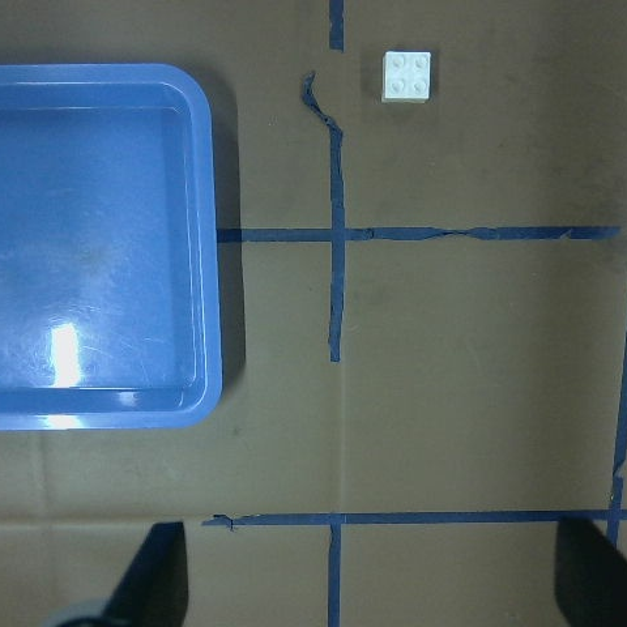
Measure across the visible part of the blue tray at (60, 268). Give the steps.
True size ≈ 26.1 cm
Edge pixels: (56, 65), (61, 427)
Size in the image = √((61 - 56)² + (427 - 65)²) = 362 px
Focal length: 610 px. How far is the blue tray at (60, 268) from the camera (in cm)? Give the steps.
Depth = focal length · true size / size in the image = 610 · 26.1 / 362 = 44.0 cm
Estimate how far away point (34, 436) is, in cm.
49.8
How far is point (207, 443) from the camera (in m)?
0.500
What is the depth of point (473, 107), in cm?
45.3
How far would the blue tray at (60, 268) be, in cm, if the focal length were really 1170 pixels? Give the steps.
Depth = focal length · true size / size in the image = 1170 · 26.1 / 362 = 84.4 cm
